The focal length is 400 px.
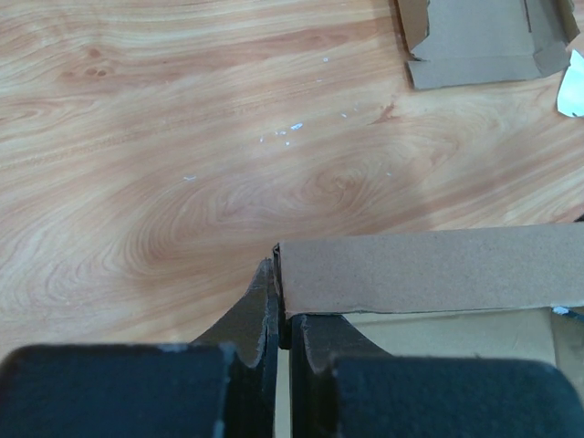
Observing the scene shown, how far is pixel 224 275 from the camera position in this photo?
0.789ft

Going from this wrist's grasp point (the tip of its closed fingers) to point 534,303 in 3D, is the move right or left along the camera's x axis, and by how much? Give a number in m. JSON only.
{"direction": "right", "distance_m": 0.061}

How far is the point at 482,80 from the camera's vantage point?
32.7cm

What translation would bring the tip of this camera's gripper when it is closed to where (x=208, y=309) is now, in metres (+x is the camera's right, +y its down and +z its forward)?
(-0.048, 0.036, 0.087)

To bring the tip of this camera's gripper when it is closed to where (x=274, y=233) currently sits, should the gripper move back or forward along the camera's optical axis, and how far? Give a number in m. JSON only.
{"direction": "forward", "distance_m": 0.105}

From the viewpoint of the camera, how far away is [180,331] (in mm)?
229

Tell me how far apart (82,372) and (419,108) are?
1.020 ft

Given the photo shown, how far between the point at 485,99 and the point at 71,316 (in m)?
0.342

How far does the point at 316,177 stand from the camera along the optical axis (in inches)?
10.53

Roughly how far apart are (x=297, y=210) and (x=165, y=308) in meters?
0.102

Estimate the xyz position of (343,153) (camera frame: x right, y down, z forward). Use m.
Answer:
(0.036, -0.045, 0.276)

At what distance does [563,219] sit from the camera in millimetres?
365

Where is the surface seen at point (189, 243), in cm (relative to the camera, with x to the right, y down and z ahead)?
(-6.1, 1.4, 23.3)

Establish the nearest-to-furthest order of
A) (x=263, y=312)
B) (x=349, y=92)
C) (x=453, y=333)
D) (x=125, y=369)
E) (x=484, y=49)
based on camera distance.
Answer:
(x=125, y=369)
(x=263, y=312)
(x=453, y=333)
(x=349, y=92)
(x=484, y=49)

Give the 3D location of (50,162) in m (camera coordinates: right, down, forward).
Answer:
(-0.128, -0.030, 0.207)

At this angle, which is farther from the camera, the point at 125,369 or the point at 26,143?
the point at 26,143

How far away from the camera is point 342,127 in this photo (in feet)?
0.908

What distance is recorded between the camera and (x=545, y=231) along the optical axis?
0.333 ft

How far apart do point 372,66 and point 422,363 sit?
28.8cm

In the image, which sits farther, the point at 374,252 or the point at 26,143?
the point at 26,143

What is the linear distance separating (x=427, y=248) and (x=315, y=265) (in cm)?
2.9

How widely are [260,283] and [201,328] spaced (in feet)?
0.432

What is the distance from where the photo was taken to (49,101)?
208 millimetres

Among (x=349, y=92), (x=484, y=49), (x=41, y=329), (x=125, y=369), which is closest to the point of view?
(x=125, y=369)

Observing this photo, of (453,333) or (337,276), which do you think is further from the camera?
(453,333)

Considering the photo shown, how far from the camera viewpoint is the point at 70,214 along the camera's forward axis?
210 mm

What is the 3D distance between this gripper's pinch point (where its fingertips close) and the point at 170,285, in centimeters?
10.6
